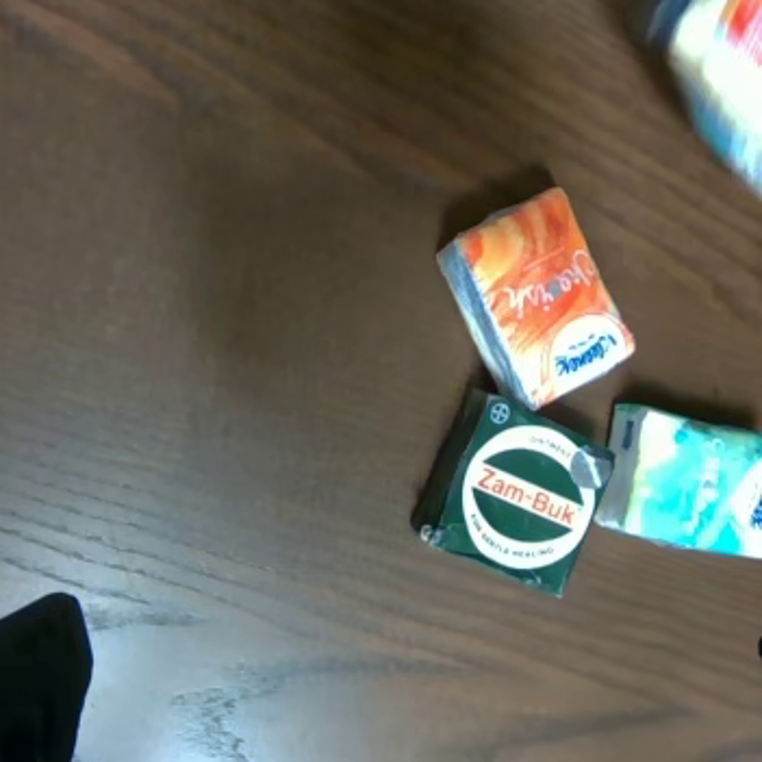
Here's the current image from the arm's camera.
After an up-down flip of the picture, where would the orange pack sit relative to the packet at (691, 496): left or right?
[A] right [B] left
B
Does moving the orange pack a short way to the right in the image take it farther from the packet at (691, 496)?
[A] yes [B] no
B
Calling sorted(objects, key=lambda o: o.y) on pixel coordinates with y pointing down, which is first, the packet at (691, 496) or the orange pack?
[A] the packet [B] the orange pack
B
